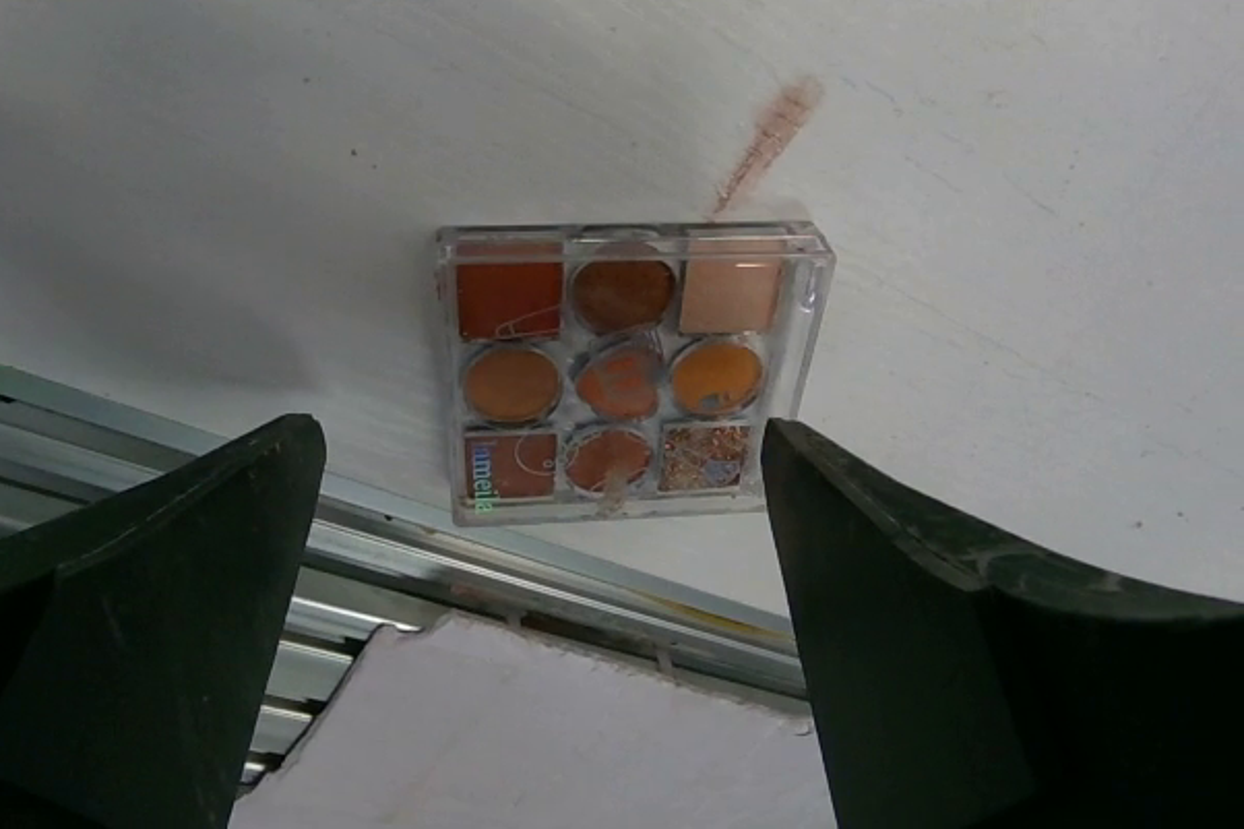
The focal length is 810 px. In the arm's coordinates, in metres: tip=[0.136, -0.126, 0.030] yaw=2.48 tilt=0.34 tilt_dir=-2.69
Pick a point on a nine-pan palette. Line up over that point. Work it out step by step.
Nine-pan palette: pixel (625, 371)
Going straight down, the gripper lands at: (531, 393)
Error right in the image ≈ 0.018 m
Error up in the image ≈ 0.003 m
Image right, in the arm's axes = (cos(yaw), sin(yaw)) = (cos(2.48), sin(2.48)) = (-0.789, 0.614)
Image up, in the arm's axes = (-sin(yaw), cos(yaw)) = (-0.614, -0.789)
Move = error right · image right + error up · image up = 0.018 · (-0.789, 0.614) + 0.003 · (-0.614, -0.789) = (-0.016, 0.009) m
New position = tip + move = (0.136, -0.126) + (-0.016, 0.009) = (0.120, -0.117) m
Distance to move = √((-0.016)² + 0.009²) = 0.018 m
Already lined up (within 0.02 m)? 0.018 < 0.02, so yes
